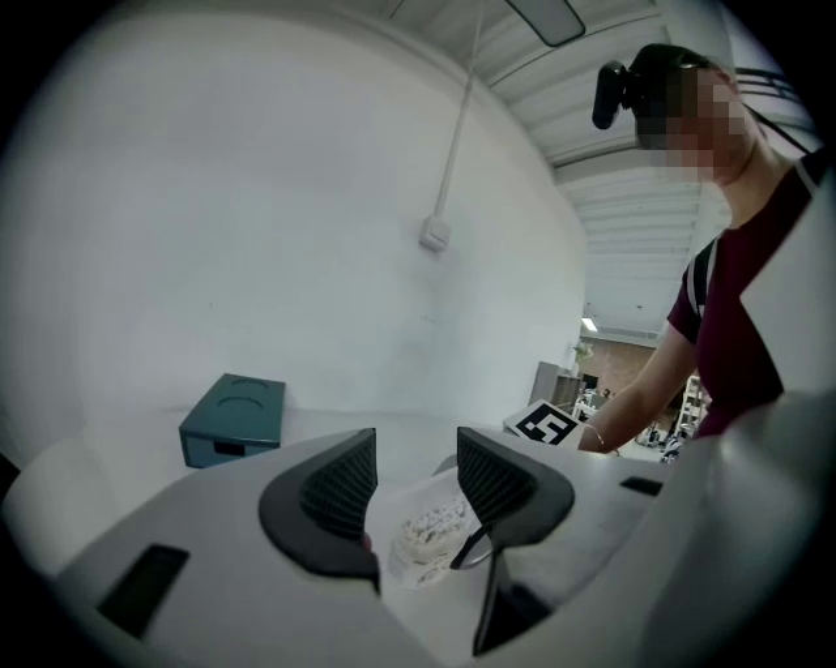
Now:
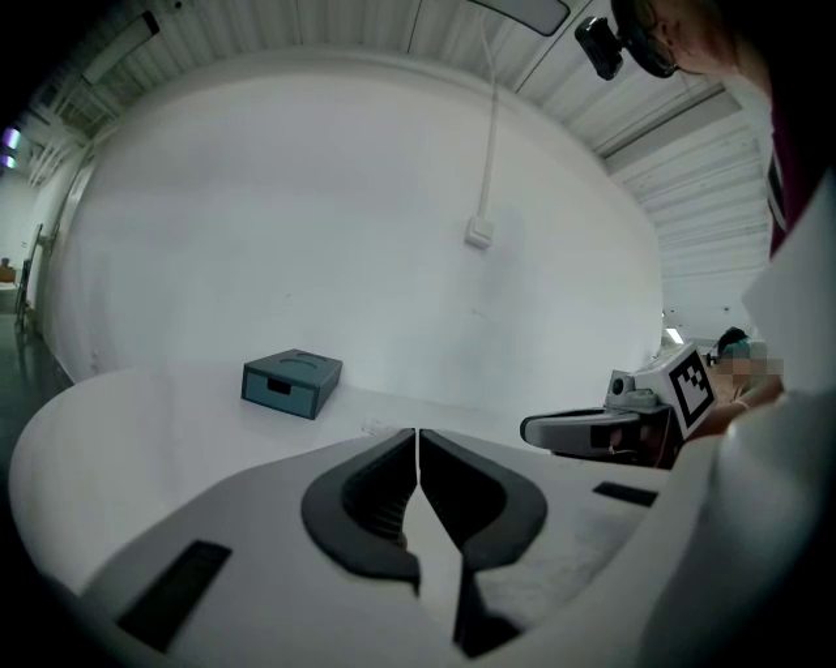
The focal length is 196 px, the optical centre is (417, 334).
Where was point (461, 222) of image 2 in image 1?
[417, 222]
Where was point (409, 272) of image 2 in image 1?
[358, 275]
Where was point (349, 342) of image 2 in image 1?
[290, 360]
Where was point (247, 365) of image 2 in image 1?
[183, 428]
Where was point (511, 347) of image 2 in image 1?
[456, 350]
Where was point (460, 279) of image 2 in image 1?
[412, 285]
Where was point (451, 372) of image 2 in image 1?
[401, 380]
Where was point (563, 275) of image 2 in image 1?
[505, 280]
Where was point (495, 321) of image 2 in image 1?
[443, 327]
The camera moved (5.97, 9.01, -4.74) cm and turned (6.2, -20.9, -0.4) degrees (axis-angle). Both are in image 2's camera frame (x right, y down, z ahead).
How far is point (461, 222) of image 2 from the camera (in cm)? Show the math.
Match in image 1: (417, 222)
Lens distortion: too large to triangulate
Estimated depth ≈ 61.3 cm
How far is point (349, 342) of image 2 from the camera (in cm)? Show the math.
Match in image 1: (290, 360)
Lens distortion: too large to triangulate
Estimated depth ≈ 55.2 cm
